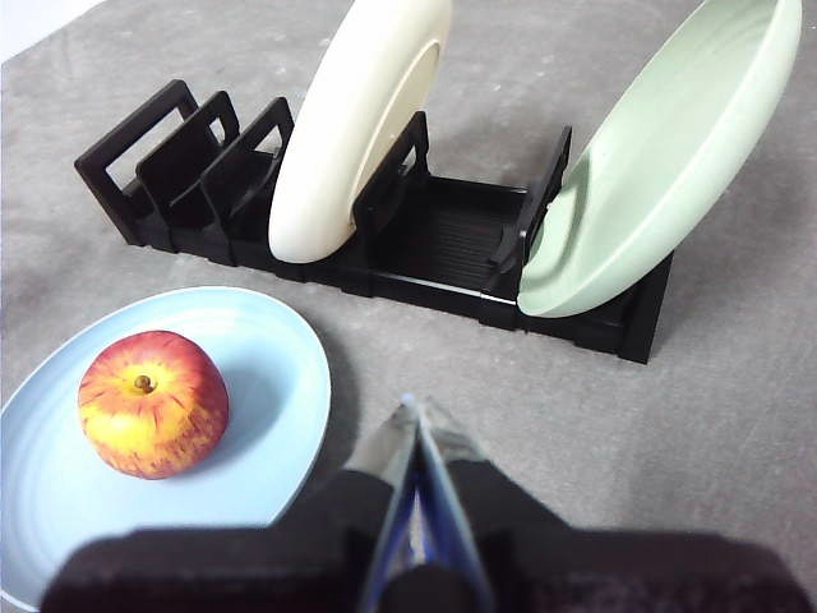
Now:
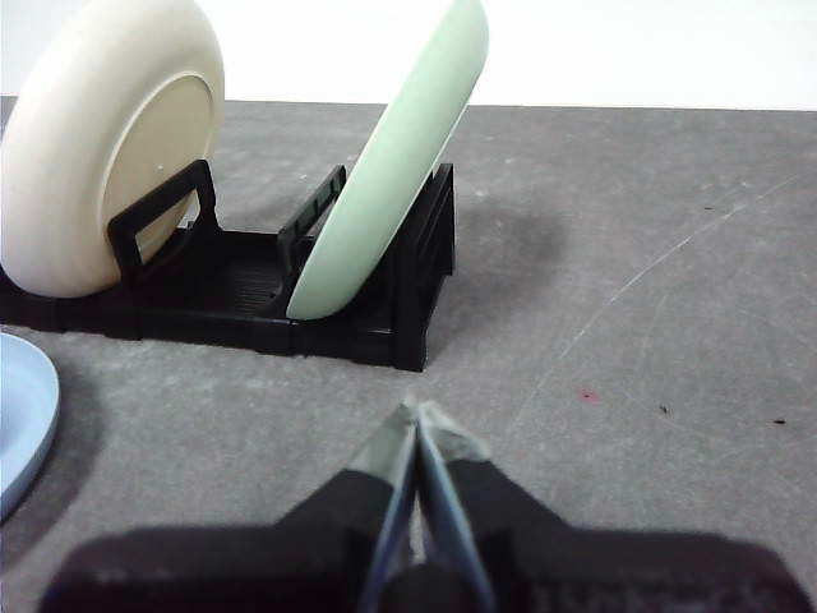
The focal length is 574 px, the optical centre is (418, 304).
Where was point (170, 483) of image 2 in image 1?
hidden
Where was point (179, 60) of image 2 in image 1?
[424, 38]
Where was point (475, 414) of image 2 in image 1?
[706, 422]
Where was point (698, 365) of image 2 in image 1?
out of view
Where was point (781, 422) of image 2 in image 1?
out of view
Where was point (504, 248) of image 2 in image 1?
[734, 205]
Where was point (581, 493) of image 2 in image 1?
[816, 527]
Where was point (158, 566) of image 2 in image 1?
on the gripper
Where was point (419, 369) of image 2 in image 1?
[643, 361]
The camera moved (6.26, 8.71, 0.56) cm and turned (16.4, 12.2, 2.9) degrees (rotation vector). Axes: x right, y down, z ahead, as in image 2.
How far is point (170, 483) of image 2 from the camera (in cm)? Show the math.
Same point in image 1: hidden, so can't triangulate
Estimated depth ≈ 26.9 cm
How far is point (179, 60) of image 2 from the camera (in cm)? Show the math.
Same point in image 1: (424, 38)
Lens distortion: small
Without the rotation = (424, 38) rotated by (-16.4, -12.2, -2.9) degrees = (295, 219)
Disparity in y = 219 − 60 = 159 px
Pixels from centre = 219 − 304 = -85 px
Depth = (focal length × move down − pixels from centre × move ahead) ÷ disparity = (574 × 8.71 − (-85) × 0.56) ÷ 159 = (4999.54 − (-47.6)) ÷ 159 = 5047.14 ÷ 159 = 31.7 cm
